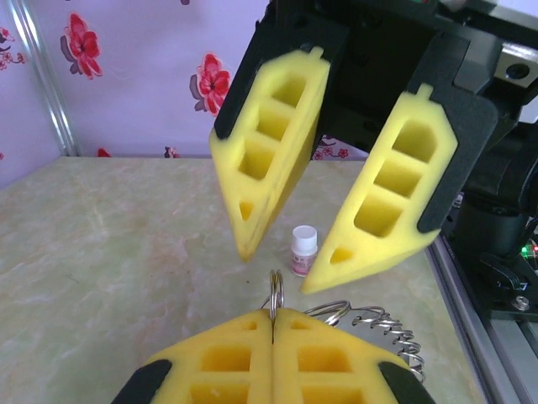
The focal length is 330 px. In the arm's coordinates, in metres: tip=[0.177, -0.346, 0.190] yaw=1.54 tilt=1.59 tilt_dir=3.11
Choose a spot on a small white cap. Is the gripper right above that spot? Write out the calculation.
Small white cap: pixel (305, 235)
Where the gripper would land: below the picture
Error right in the picture ≈ 0.024 m
Error up in the picture ≈ 0.216 m
Picture right, in the arm's axes = (cos(yaw), sin(yaw)) = (cos(1.54), sin(1.54)) = (0.031, 1.000)
Picture up, in the arm's axes = (-sin(yaw), cos(yaw)) = (-1.000, 0.031)
Move = error right × picture right + error up × picture up = 0.024 × (0.031, 1.000) + 0.216 × (-1.000, 0.031) = (-0.215, 0.031) m
New position = tip + move = (0.177, -0.346) + (-0.215, 0.031) = (-0.038, -0.315) m
Distance to move = √((-0.215)² + 0.031²) = 0.217 m
Lined up (within 0.02 m)? 0.217 ≥ 0.02, so no
